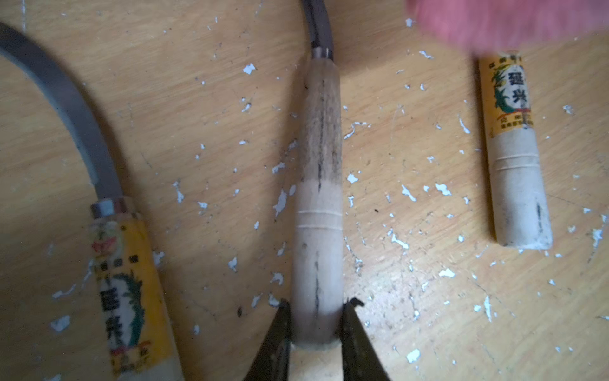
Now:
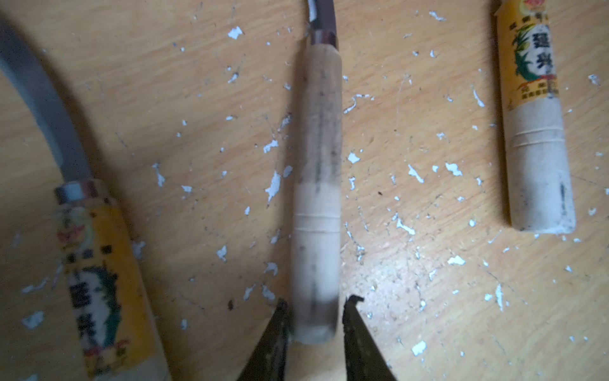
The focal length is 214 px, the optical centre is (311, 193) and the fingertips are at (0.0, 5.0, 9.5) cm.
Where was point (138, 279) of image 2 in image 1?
[158, 287]
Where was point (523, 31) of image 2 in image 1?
[500, 70]
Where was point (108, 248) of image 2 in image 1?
[134, 257]
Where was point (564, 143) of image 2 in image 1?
[540, 167]
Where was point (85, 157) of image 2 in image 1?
[116, 176]
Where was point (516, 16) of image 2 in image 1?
[494, 56]
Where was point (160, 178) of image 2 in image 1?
[179, 195]
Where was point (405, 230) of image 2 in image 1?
[400, 244]
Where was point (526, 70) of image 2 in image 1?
[503, 104]
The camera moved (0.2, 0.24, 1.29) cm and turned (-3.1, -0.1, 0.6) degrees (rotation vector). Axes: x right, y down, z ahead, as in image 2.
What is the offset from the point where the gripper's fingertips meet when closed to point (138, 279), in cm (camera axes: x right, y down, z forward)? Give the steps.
In image 1: (158, 287)
Lens distortion: small
Corrected for the turn = (158, 287) rotated by (3.1, 0.1, -0.6) degrees = (163, 275)
Disparity in x = 163 - 138 = 25 px
Pixels from centre = 163 - 311 = -148 px
Depth = (focal length × move right - pixels from centre × move ahead) / disparity = (214 × 0.2 - (-148) × 1.29) / 25 = (42.8 - (-190.92)) / 25 = 233.72 / 25 = 9.3 cm
Right of the camera ≈ -7.7 cm
Down from the camera ≈ 3.6 cm
Offset = (right, down, depth) - fingertips = (-7.7, 3.6, 9.3) - (0.0, 5.0, 9.5) = (-7.7, -1.4, -0.2) cm
Would closing now pinch that exact spot? no
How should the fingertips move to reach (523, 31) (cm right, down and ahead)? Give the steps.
In image 1: (500, 70)
Lens distortion: small
Corrected for the turn = (500, 70) rotated by (3.1, 0.1, -0.6) degrees = (506, 52)
Disparity in y = 52 - 31 = 21 px
Pixels from centre = 52 - 193 = -141 px
Depth = (focal length × move down - pixels from centre × move ahead) / disparity = (214 × 0.24 - (-141) × 1.29) / 21 = (51.36 - (-181.89)) / 21 = 233.25 / 21 = 11.1 cm
Right of the camera ≈ 11.0 cm
Down from the camera ≈ -7.9 cm
Offset = (right, down, depth) - fingertips = (11.0, -7.9, 11.1) - (0.0, 5.0, 9.5) = (11.0, -12.9, 1.6) cm
Would closing now pinch that exact spot? no
